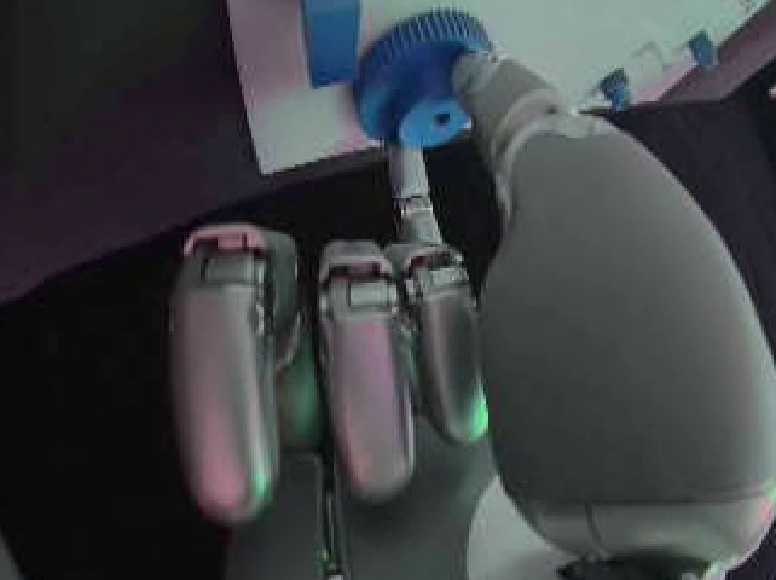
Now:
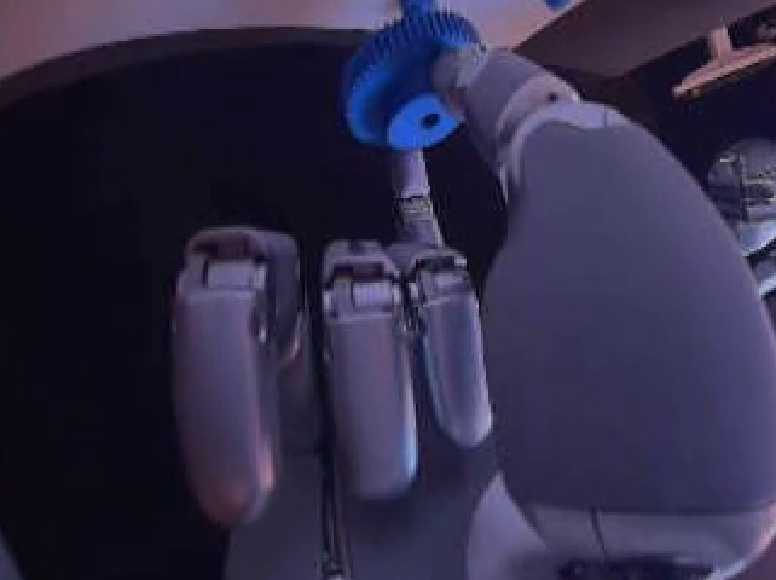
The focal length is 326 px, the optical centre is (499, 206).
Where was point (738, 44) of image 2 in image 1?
out of view
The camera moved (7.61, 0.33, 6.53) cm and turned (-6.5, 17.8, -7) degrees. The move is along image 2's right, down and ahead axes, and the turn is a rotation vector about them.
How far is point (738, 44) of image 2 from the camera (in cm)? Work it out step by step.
Match in image 1: out of view, so can't triangulate
Depth by eye ≈ 127.2 cm
